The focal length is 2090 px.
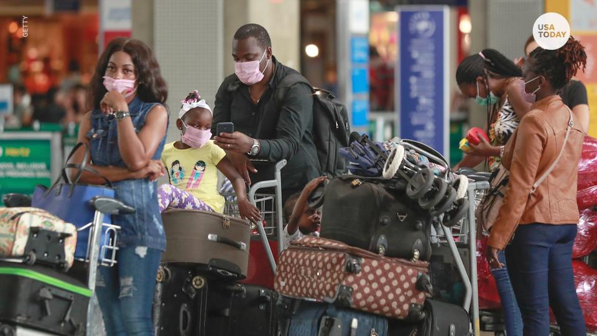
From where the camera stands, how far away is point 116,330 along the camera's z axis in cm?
960

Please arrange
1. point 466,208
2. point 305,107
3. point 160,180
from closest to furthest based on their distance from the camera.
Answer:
point 466,208 → point 305,107 → point 160,180

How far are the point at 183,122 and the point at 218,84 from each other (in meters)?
13.1

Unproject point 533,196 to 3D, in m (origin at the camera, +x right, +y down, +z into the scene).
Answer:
(1.20, 0.15, 10.66)

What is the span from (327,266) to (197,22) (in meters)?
16.4

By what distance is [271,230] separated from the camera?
13.0m

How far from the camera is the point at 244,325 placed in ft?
40.4

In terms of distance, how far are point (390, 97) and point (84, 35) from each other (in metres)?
6.29

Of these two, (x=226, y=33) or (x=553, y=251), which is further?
(x=226, y=33)

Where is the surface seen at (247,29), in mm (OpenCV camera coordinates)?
(-301, -811, 12281)

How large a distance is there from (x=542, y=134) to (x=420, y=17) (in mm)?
16012

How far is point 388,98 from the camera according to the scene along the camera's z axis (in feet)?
125

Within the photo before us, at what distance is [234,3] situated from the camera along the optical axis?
2606 centimetres

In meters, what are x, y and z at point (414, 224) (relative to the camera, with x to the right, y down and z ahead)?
(0.57, 0.27, 10.21)

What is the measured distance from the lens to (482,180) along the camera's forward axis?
12.6 metres

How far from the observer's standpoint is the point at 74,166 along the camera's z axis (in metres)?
9.43

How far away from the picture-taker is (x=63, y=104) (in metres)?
34.8

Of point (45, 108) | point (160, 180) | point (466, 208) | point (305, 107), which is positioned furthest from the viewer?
point (45, 108)

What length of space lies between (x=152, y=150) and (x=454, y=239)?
2793mm

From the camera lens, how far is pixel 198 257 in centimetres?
1141

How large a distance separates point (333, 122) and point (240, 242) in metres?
1.30

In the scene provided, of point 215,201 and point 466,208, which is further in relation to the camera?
point 215,201
